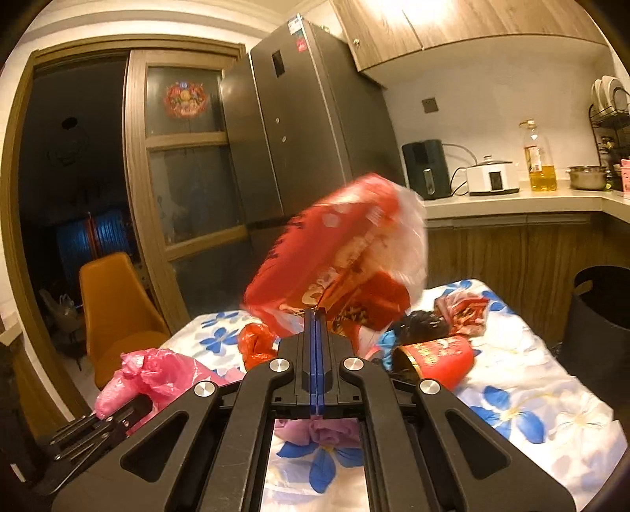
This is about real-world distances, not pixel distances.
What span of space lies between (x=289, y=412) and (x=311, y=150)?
3.223 ft

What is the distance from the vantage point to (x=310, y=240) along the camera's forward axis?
125 millimetres

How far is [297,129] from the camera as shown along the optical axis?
3.044 ft

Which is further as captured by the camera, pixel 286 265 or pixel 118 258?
pixel 118 258

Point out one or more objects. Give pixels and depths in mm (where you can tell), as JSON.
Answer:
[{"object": "black bin", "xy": [602, 312]}, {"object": "black bag", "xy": [422, 324], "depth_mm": 289}, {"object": "orange bag", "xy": [256, 338], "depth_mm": 279}, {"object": "red wrapper", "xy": [464, 312], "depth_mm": 339}]

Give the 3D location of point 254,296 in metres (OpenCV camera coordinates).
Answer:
(-0.034, 0.022, 0.135)

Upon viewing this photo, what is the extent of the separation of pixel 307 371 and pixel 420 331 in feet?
0.839

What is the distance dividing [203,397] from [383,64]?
1.376 meters

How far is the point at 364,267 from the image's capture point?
0.128 m

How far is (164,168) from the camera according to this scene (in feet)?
3.489

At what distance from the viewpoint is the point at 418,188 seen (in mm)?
1087

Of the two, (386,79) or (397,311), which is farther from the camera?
(386,79)

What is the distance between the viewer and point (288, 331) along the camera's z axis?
5.15 inches

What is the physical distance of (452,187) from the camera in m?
1.117

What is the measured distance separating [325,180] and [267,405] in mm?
937

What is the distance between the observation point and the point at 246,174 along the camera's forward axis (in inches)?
48.72

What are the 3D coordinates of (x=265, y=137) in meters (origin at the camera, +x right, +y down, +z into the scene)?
(-0.227, -0.577, 1.057)

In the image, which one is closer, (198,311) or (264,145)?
(264,145)
